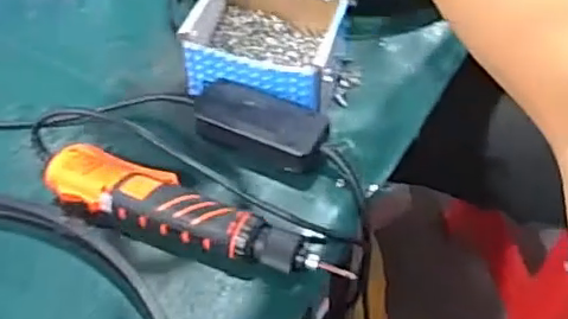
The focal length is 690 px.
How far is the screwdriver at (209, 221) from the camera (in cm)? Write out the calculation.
Edge pixels: (46, 162), (354, 280)
Real size parallel to the image plane ≈ 27.5 cm
Size in the image = √((354 − 46)² + (280 − 162)²) = 330 px
Depth = focal length × real size ÷ size in the image = 690 × 27.5 ÷ 330 = 57.5 cm
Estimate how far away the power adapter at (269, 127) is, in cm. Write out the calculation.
Edge pixels: (194, 105), (320, 150)
Real size parallel to the image plane ≈ 12.2 cm
Size in the image = √((320 − 194)² + (150 − 105)²) = 134 px
Depth = focal length × real size ÷ size in the image = 690 × 12.2 ÷ 134 = 62.8 cm
